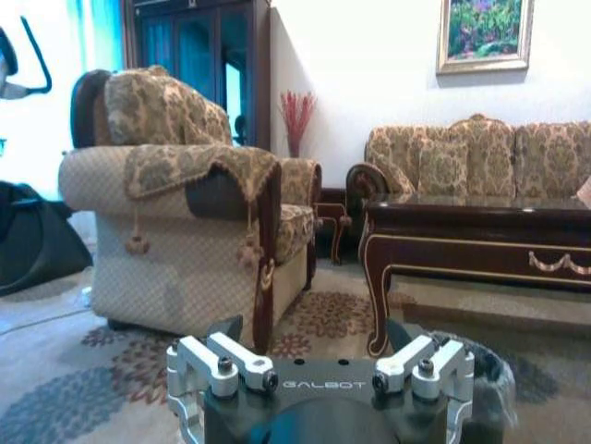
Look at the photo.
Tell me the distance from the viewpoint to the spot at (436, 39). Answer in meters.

2.929

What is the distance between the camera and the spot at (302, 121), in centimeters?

324.6

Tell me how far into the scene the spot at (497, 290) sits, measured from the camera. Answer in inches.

81.0

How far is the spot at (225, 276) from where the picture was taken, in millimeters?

1238

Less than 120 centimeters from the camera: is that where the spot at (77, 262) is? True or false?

False

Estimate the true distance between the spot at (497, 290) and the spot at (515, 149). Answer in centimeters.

111.2

